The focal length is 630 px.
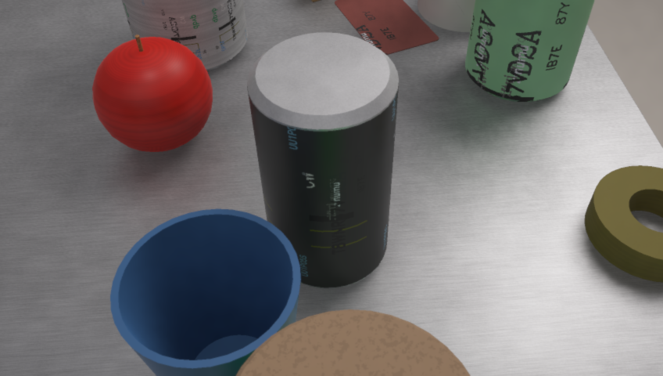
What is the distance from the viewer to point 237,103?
0.450 metres

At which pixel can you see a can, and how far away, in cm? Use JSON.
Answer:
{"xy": [327, 151], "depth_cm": 26.4}

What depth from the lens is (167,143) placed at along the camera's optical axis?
15.39 inches

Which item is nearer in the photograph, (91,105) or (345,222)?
(345,222)

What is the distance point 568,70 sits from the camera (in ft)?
1.410

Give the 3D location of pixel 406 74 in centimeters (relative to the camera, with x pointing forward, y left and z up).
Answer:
(46.8, -5.6, 8.4)

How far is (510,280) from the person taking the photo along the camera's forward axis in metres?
0.344

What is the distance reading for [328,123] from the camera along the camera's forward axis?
10.02 inches

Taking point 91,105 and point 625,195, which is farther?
point 91,105

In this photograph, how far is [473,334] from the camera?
12.71 inches

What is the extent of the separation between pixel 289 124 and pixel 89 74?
281 millimetres

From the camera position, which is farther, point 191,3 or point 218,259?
point 191,3

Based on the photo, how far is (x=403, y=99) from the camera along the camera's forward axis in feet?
1.474

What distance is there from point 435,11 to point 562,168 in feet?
0.573

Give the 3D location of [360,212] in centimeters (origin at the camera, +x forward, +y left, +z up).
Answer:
(29.9, -1.4, -1.2)

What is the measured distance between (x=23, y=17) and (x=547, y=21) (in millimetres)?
417

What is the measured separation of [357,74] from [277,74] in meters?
0.035

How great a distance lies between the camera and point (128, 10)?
0.444 meters
